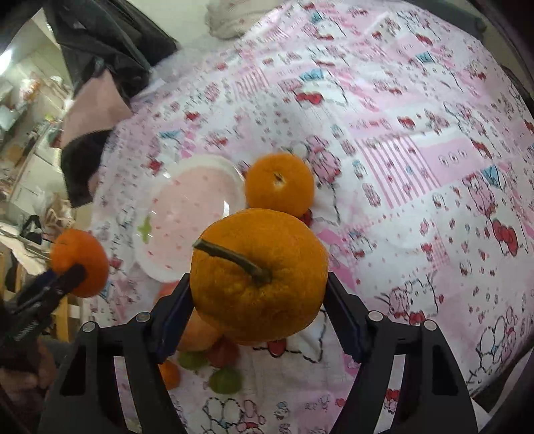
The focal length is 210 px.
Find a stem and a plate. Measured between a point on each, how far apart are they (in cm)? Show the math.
Stem: pixel (258, 275), depth ≈ 8.4 cm
Plate: pixel (190, 213), depth ≈ 29.9 cm
Difference across the image ≈ 10.9 cm
Depth difference = 29.9 − 8.4 = 21.5 cm
Total distance = √(difference across the image² + depth difference²) = √(10.9² + 21.5²) = 24.1 cm
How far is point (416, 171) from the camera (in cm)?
19.0
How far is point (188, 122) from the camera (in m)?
0.406
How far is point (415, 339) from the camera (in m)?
0.056
